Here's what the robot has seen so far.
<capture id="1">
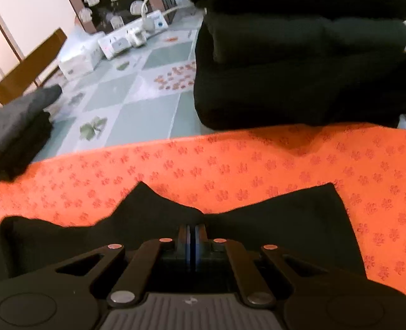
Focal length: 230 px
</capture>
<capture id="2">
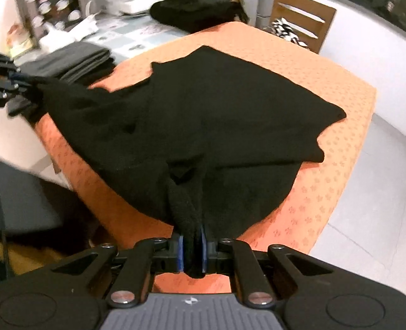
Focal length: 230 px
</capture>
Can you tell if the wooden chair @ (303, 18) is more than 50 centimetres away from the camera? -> Yes.
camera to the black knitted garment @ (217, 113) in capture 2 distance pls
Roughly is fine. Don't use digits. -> Forty-one centimetres.
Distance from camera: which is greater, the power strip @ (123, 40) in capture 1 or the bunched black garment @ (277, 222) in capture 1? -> The power strip.
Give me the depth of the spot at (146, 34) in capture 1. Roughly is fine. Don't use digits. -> Fifty-two centimetres.
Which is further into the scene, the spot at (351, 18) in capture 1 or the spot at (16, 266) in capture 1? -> The spot at (16, 266) in capture 1.
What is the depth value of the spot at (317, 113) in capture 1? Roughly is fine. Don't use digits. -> Nineteen centimetres.
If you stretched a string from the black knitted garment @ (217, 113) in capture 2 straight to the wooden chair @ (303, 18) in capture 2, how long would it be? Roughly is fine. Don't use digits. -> One hundred nineteen centimetres.
